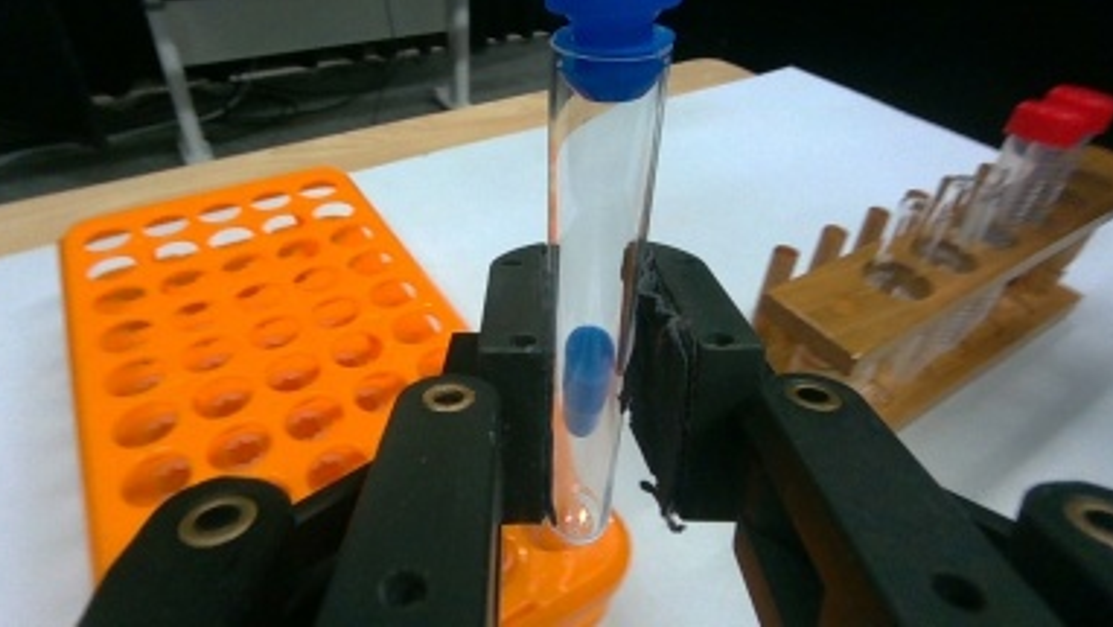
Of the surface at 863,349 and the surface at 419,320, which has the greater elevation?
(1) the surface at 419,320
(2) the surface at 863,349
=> (2) the surface at 863,349
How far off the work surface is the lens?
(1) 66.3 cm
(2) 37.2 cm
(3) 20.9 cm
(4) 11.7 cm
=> (3) 20.9 cm
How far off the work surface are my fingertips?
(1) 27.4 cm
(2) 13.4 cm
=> (2) 13.4 cm
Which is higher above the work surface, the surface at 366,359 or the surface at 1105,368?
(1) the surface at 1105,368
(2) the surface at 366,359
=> (2) the surface at 366,359
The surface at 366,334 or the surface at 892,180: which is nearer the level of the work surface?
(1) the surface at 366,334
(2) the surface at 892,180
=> (2) the surface at 892,180
